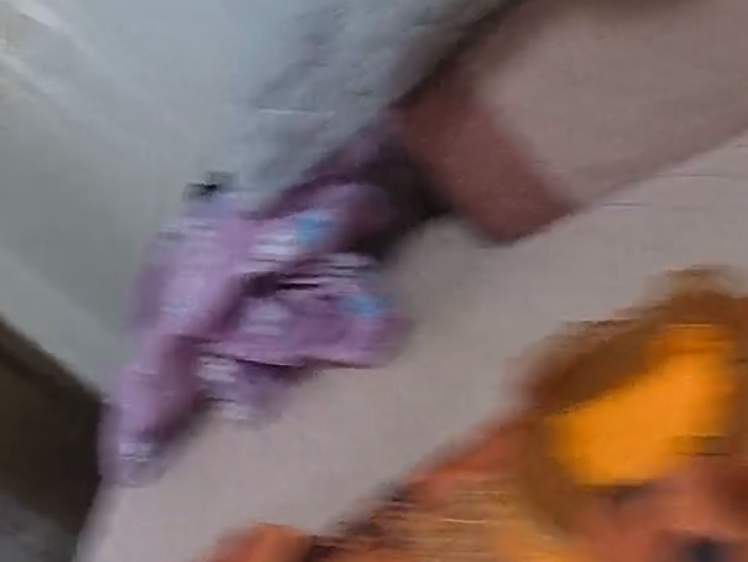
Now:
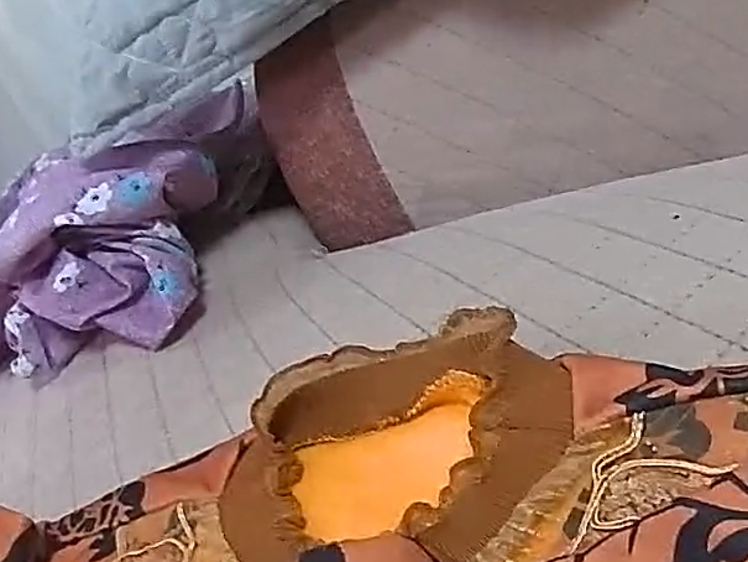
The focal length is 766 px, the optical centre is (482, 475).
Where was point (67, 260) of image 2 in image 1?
[257, 305]
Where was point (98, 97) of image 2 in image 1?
[255, 153]
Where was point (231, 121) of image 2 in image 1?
[377, 150]
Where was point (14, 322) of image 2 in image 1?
[222, 372]
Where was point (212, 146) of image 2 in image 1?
[369, 175]
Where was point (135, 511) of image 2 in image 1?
[408, 505]
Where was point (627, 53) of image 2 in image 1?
[730, 19]
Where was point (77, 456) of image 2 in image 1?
[327, 473]
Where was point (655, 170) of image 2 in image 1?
out of view
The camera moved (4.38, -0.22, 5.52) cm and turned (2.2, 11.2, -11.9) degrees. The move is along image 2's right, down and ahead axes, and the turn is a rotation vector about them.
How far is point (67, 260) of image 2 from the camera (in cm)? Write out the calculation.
In image 1: (257, 305)
Lens distortion: too large to triangulate
Depth ≈ 44.4 cm
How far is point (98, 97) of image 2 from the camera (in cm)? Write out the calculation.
In image 1: (255, 153)
Lens distortion: too large to triangulate
Depth ≈ 40.2 cm
